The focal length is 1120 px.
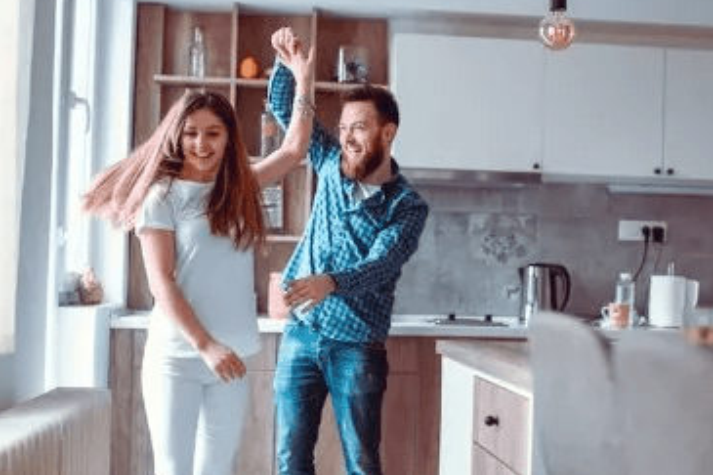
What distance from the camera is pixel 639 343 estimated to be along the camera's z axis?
1058 millimetres

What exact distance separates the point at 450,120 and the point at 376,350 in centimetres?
134

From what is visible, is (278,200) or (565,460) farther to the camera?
(278,200)

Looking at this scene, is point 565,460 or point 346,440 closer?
point 565,460

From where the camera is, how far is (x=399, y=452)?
4.40 m

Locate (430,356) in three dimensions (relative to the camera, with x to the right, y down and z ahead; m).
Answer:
(0.29, 0.47, 4.42)

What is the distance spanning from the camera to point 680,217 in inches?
201

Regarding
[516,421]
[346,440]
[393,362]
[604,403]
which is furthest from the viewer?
[393,362]

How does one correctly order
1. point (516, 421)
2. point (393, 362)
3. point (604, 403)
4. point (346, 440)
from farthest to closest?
point (393, 362) → point (346, 440) → point (516, 421) → point (604, 403)

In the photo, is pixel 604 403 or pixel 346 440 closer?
pixel 604 403

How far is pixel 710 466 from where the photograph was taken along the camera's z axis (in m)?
0.92

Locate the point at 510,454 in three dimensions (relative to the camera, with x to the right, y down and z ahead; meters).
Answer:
(0.32, 0.45, 2.29)

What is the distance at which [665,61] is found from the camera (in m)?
4.79

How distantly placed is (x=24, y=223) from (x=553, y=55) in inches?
105

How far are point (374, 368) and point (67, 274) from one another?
1223 mm

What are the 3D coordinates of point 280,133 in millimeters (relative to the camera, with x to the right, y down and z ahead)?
(-326, -444, 4860)

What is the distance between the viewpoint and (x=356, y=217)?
12.1ft

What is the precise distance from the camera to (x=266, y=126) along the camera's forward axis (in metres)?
4.79

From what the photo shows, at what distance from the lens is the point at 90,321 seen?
3799mm

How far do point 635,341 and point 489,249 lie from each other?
3.97 meters

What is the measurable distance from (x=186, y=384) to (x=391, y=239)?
91cm

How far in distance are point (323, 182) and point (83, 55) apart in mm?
1291

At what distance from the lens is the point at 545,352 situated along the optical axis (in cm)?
157
